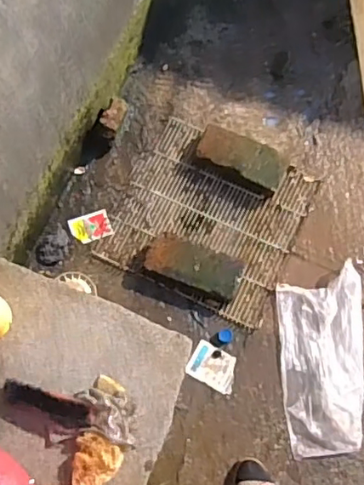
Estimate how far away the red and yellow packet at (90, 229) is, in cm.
150.3
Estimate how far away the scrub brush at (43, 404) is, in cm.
89.6
